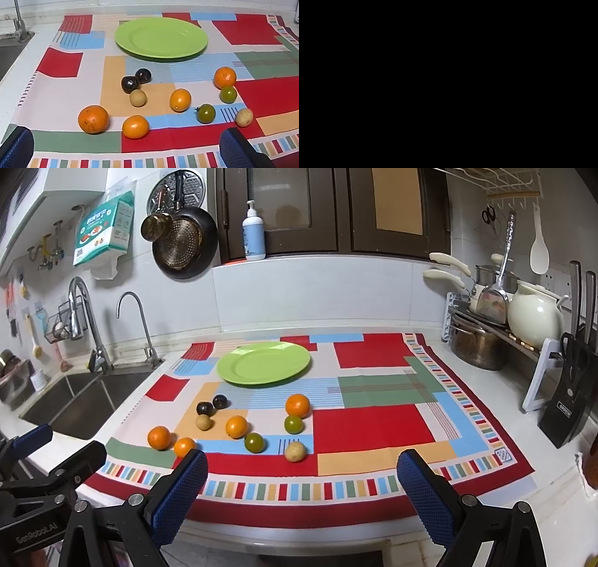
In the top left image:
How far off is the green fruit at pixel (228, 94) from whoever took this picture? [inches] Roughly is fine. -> 13 in
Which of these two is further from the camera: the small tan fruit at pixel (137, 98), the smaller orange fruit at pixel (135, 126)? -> the small tan fruit
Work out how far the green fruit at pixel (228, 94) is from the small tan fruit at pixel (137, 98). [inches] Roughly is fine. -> 6 in
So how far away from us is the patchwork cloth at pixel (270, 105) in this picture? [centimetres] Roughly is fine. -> 33 cm
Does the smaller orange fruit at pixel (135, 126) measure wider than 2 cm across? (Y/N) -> Y
